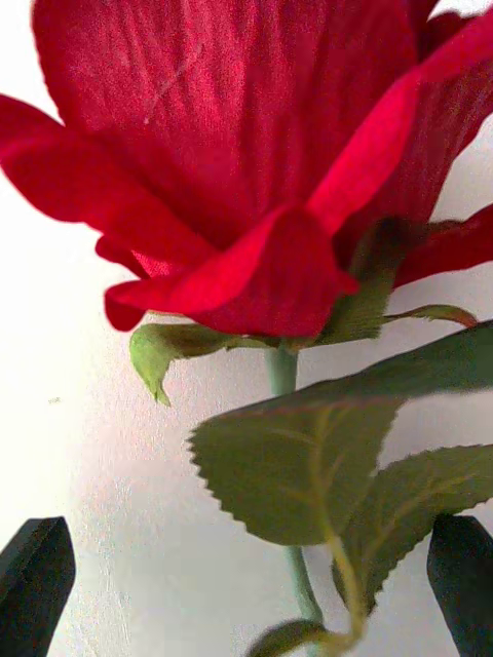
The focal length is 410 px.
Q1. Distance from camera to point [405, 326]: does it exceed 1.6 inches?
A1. yep

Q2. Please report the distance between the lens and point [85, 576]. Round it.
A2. 5 inches

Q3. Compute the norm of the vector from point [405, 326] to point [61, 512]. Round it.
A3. 4 inches

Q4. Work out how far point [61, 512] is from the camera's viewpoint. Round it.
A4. 5 inches

